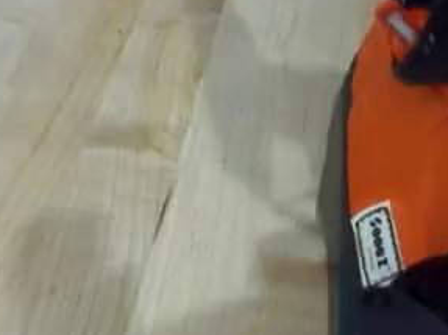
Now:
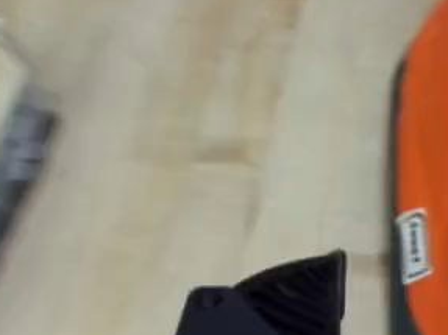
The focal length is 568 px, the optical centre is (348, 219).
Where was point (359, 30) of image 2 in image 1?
[291, 22]
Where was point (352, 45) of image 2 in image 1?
[283, 36]
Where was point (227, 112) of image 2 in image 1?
[132, 91]
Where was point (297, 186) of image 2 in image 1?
[221, 180]
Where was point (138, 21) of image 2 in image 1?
out of view
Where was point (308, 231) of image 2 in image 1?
[235, 233]
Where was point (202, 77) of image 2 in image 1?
[100, 49]
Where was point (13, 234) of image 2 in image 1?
out of view
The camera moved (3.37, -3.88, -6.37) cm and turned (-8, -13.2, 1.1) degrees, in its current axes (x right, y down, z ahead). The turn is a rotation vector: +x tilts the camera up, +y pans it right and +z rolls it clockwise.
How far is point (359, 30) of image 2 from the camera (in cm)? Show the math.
In image 1: (291, 22)
Lens distortion: small
Without the rotation = (291, 22) rotated by (8, 13.2, -1.1) degrees = (418, -73)
Disparity in y = -73 − 30 = -103 px
Pixels from centre = -73 − 219 = -292 px
Depth = (focal length × move down − pixels from centre × move ahead) / disparity = (568 × (-3.88) − (-292) × (-6.37)) / (-103) = (-2203.84 − 1860.04) / (-103) = -4063.88 / (-103) = 39.5 cm
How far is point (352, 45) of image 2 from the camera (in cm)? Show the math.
In image 1: (283, 36)
Lens distortion: small
Without the rotation = (283, 36) rotated by (8, 13.2, -1.1) degrees = (410, -56)
Disparity in y = -56 − 45 = -101 px
Pixels from centre = -56 − 219 = -275 px
Depth = (focal length × move down − pixels from centre × move ahead) / disparity = (568 × (-3.88) − (-275) × (-6.37)) / (-101) = (-2203.84 − 1751.75) / (-101) = -3955.59 / (-101) = 39.2 cm
